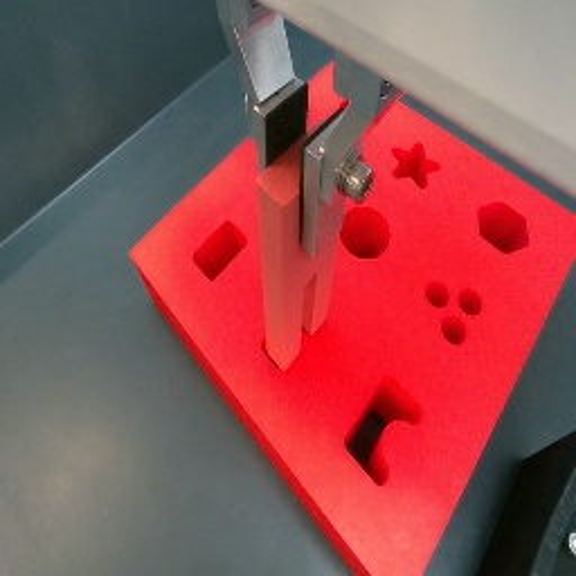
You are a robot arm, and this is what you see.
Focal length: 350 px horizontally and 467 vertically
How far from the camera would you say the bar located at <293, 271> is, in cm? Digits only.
15.6

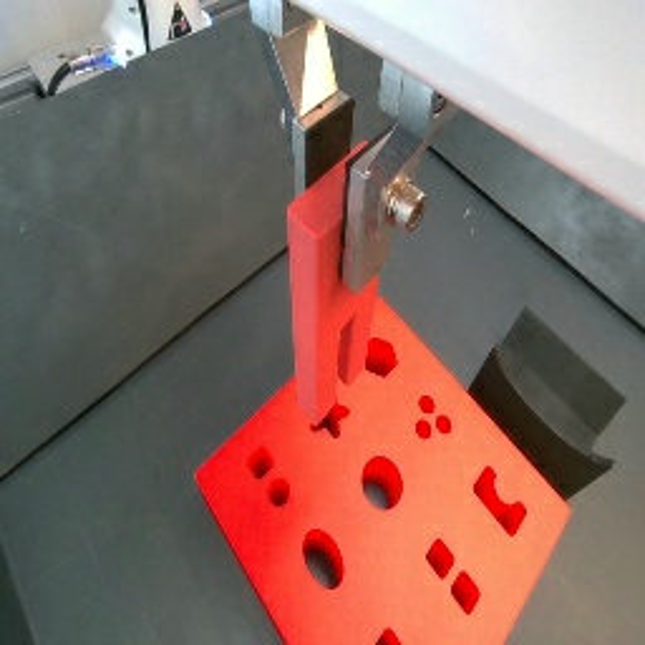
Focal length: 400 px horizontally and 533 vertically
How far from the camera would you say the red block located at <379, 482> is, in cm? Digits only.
36.8

